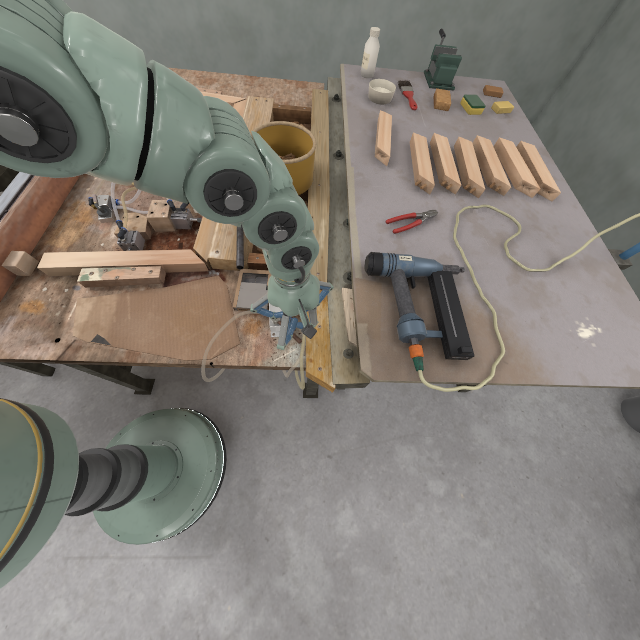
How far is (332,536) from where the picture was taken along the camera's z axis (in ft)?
3.66

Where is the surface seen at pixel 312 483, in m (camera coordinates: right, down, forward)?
(-0.034, 0.748, 1.195)

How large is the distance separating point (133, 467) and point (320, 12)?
2.87 metres

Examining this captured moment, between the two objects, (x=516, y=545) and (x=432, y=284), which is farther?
(x=516, y=545)

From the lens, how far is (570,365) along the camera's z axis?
2.051 feet

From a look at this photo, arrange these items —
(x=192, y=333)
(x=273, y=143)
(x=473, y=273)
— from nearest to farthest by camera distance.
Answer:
(x=192, y=333) → (x=473, y=273) → (x=273, y=143)

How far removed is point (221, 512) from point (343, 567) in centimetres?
55.6

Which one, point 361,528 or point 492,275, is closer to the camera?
point 492,275

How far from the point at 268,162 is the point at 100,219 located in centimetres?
82.3

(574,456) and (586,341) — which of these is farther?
(574,456)

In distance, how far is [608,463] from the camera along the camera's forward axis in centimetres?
133.2

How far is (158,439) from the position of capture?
3.246 ft

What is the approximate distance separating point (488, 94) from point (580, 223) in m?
0.79

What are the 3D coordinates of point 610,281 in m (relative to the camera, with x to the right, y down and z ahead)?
(0.838, -0.111, 0.754)

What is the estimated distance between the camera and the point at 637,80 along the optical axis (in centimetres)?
168.1

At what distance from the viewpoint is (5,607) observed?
95.2 centimetres

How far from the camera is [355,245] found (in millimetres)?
739

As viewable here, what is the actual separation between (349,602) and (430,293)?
4.077 feet

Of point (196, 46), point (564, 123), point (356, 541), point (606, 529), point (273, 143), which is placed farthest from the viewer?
point (564, 123)

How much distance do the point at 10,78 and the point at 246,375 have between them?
4.437 feet

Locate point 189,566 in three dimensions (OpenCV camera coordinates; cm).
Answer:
(-51.9, 98.0, 103.9)

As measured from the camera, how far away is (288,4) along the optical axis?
181.9 centimetres

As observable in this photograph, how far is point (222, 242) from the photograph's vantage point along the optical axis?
0.72 meters
